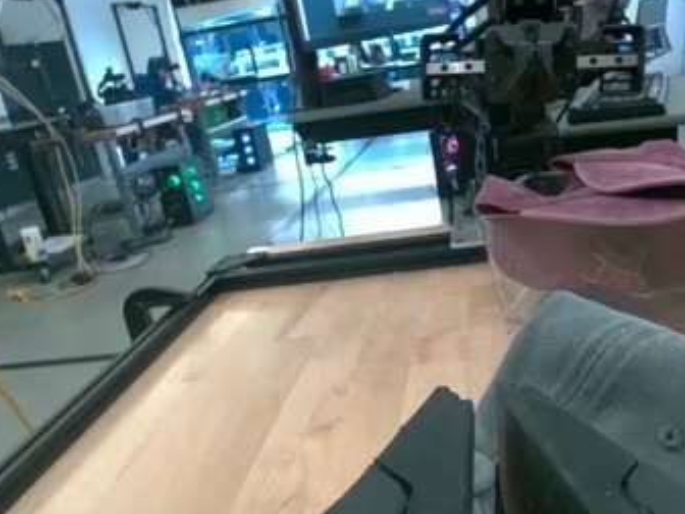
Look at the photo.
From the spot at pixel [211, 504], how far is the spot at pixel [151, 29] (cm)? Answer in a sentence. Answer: My estimate is 561.4 cm.
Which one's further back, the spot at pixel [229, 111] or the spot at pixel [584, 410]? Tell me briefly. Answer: The spot at pixel [229, 111], by depth.
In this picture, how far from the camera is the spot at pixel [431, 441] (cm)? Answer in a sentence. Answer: The spot at pixel [431, 441] sits about 7.9 cm away.
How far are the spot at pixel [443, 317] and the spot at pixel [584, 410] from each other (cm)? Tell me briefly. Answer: roughly 39.8 cm
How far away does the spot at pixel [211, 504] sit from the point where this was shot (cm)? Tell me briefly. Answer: Roughly 41.6 cm.
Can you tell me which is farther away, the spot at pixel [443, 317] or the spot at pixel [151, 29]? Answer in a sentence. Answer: The spot at pixel [151, 29] is further away.
